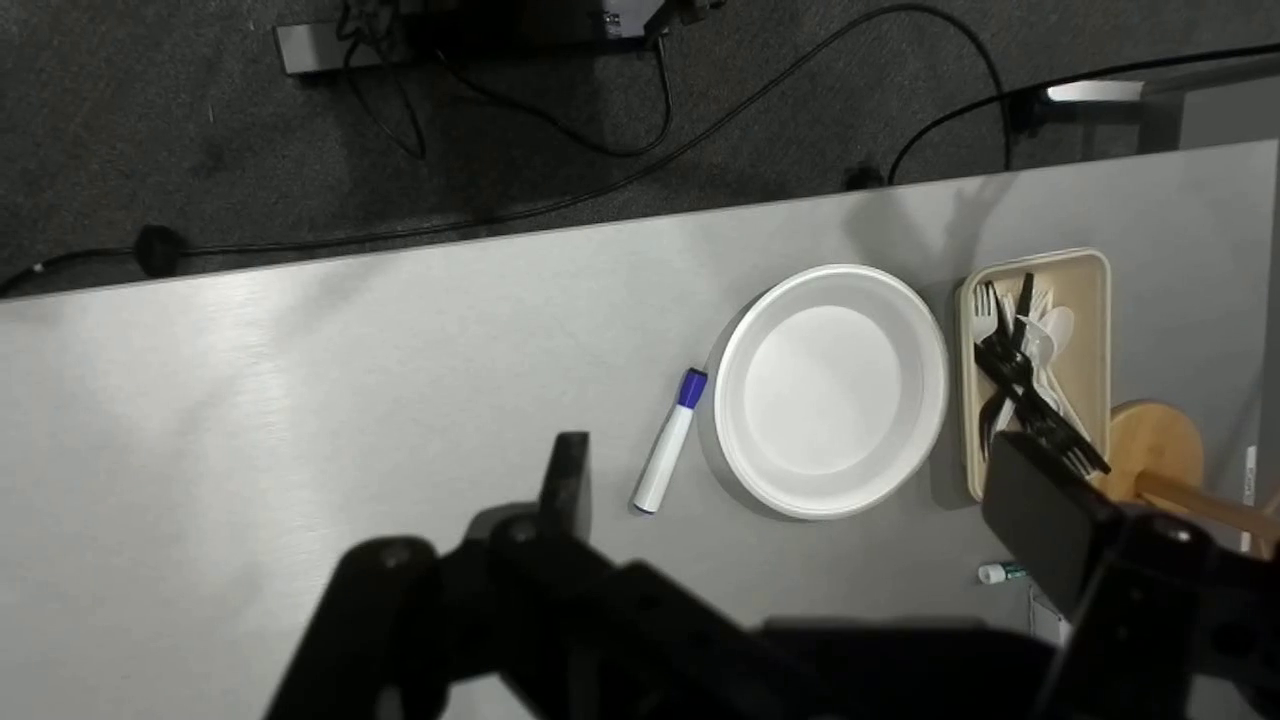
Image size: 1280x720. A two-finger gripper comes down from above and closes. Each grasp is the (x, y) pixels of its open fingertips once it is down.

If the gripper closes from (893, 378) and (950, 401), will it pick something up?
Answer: No

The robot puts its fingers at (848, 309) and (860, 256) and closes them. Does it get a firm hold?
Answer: Yes

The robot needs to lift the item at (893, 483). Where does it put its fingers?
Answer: [[768, 515], [791, 466]]

